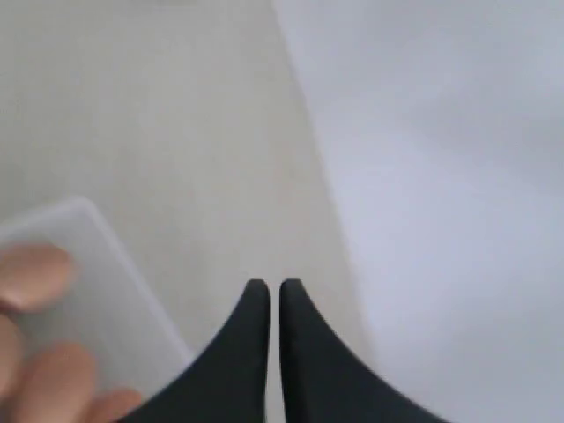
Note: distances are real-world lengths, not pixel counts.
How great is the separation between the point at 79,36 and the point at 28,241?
24.0 cm

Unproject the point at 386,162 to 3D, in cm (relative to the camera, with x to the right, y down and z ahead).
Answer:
(13.6, -3.9, 55.7)

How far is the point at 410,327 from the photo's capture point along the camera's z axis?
50.6 centimetres

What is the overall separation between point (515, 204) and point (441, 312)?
14.1 centimetres

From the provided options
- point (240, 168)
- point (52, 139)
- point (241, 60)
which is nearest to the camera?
point (52, 139)

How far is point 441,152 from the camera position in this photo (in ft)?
1.65

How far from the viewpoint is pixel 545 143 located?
1.397ft

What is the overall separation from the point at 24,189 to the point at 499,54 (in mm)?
471

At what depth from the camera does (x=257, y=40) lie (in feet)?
2.22

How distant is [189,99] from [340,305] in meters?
0.30

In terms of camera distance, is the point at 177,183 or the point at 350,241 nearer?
the point at 177,183

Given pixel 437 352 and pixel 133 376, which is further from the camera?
pixel 437 352

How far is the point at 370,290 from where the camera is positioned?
1.805 feet

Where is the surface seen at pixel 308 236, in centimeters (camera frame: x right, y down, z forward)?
(3.5, 5.3, 52.6)

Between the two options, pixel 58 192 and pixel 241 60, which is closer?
pixel 58 192

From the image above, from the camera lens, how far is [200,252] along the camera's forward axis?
0.41 metres

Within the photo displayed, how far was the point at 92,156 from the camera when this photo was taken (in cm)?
38.4

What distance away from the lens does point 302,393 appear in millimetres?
69

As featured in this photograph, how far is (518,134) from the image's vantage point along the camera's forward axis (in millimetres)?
444

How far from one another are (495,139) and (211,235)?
312 millimetres

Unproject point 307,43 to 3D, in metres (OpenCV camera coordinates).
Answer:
(0.043, -0.238, 0.695)

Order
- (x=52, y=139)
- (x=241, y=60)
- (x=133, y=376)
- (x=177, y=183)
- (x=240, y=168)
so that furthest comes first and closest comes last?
1. (x=241, y=60)
2. (x=240, y=168)
3. (x=177, y=183)
4. (x=52, y=139)
5. (x=133, y=376)

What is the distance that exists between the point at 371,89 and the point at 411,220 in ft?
0.62
